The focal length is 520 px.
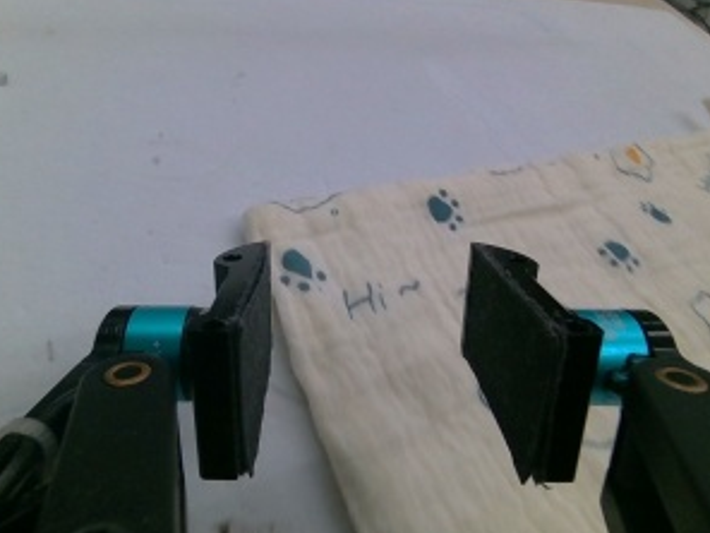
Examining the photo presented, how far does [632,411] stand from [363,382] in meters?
0.079

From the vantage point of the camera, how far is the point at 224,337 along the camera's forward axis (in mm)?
72

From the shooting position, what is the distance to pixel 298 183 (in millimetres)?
178

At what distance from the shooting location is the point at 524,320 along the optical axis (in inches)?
3.29

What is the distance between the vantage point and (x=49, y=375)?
0.113 meters

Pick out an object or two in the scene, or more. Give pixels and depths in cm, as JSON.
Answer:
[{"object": "cloth", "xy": [648, 286], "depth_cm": 21.1}]

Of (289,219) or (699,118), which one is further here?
(699,118)

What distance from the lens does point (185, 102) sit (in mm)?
184

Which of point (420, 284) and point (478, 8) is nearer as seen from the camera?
point (420, 284)

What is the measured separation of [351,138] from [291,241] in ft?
0.205

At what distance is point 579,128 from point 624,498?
0.239 metres

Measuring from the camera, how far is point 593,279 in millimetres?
202

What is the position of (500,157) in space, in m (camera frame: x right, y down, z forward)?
(0.063, -0.048, 0.232)

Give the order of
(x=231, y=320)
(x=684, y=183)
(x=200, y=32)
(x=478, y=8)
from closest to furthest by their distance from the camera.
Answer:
1. (x=231, y=320)
2. (x=200, y=32)
3. (x=684, y=183)
4. (x=478, y=8)

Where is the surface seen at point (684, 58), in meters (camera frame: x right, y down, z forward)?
(0.246, -0.155, 0.403)

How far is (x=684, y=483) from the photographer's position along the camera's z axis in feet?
0.187

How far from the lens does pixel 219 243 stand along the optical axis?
0.152 meters

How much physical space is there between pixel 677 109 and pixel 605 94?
5.9 cm
